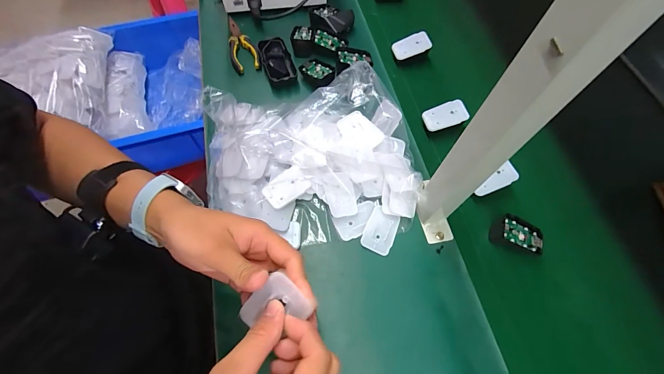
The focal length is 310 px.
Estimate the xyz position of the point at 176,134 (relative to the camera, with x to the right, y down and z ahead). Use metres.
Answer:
(-0.342, -0.116, 0.675)

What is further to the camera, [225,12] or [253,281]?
[225,12]

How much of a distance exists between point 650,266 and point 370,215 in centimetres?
50.6

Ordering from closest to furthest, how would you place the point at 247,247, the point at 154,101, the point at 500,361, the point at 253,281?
the point at 253,281, the point at 247,247, the point at 500,361, the point at 154,101

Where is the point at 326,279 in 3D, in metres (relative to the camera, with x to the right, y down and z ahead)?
(-0.007, 0.126, 0.419)

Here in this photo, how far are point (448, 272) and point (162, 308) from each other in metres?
0.389

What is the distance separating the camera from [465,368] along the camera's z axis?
1.236 ft

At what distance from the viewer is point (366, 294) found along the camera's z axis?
0.416m

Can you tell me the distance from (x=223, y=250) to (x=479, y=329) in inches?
13.45

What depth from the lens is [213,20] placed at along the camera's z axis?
2.099 ft

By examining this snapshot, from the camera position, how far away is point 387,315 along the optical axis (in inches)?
16.05

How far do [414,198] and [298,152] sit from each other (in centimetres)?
17.6

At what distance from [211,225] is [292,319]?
10.4 centimetres

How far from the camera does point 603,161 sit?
0.559 metres

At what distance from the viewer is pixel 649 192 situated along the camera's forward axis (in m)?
0.526

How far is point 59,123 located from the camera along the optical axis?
36.1 centimetres

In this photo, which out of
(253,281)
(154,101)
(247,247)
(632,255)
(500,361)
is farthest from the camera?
(154,101)

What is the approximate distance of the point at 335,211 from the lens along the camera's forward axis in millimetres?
444

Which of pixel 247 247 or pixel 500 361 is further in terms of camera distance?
pixel 500 361

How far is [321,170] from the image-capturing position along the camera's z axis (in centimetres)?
45.9

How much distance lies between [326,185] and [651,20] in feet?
1.161

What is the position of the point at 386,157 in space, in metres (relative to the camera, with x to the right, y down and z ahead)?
(0.084, -0.045, 0.470)
